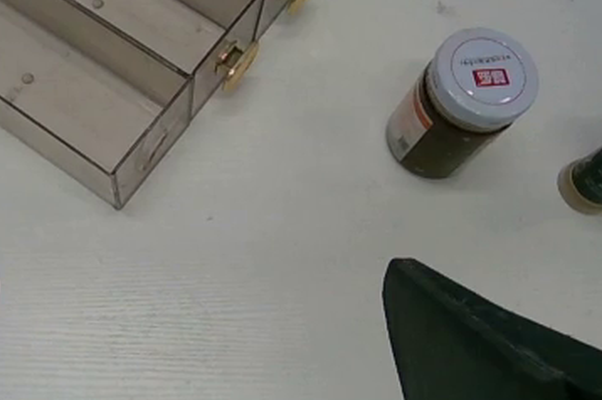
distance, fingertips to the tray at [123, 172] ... 24 cm
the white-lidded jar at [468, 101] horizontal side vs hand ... right
